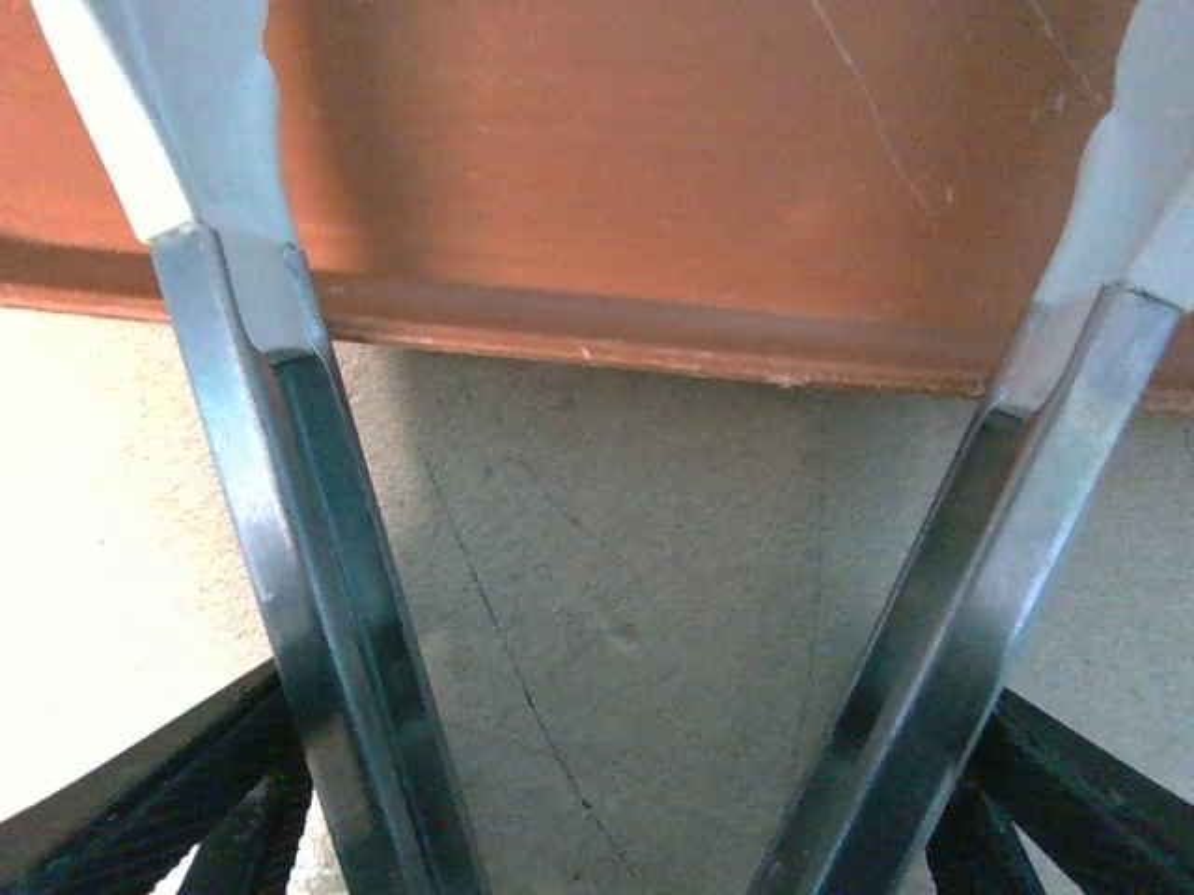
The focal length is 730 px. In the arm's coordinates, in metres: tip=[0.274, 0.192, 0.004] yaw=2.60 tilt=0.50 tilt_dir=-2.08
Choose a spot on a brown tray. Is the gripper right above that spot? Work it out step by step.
Brown tray: pixel (790, 194)
Where the gripper would land: (608, 690)
Gap right in the image ~ 0.025 m
Gap up in the image ~ 0.064 m
Image right, in the arm's axes = (cos(yaw), sin(yaw)) = (cos(2.60), sin(2.60)) = (-0.857, 0.516)
Image up, in the arm's axes = (-sin(yaw), cos(yaw)) = (-0.516, -0.857)
Move = gap right * image right + gap up * image up = 0.025 * (-0.857, 0.516) + 0.064 * (-0.516, -0.857) = (-0.054, -0.042) m
New position = tip + move = (0.274, 0.192) + (-0.054, -0.042) = (0.220, 0.150) m
Length of the move = sqrt((-0.054)**2 + (-0.042)**2) = 0.068 m
Lined up (within 0.02 m)? 0.068 >= 0.02, so no
